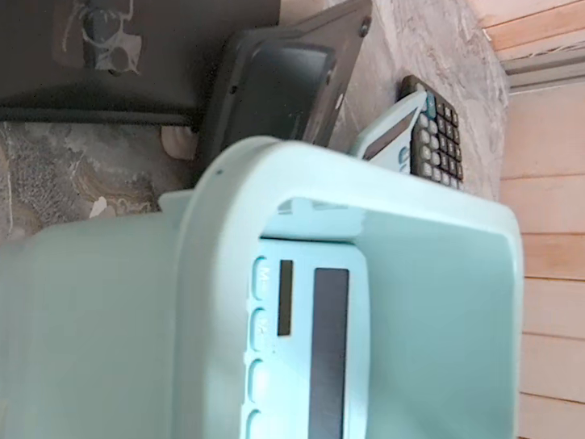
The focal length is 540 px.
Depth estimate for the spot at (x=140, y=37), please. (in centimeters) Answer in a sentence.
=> The range from the camera to the spot at (x=140, y=37) is 22.0 centimeters.
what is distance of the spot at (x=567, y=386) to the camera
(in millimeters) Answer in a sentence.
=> Measured from the camera, the spot at (x=567, y=386) is 759 millimeters away.
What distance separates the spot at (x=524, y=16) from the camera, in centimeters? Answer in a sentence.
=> The camera sees the spot at (x=524, y=16) at a depth of 77.9 centimeters.
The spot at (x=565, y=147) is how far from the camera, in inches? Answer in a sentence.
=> The camera sees the spot at (x=565, y=147) at a depth of 32.6 inches.
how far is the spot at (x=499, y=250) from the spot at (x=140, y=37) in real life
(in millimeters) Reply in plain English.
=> Straight-line distance, the spot at (x=140, y=37) to the spot at (x=499, y=250): 170 millimeters.
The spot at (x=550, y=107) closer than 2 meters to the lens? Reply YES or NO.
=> YES
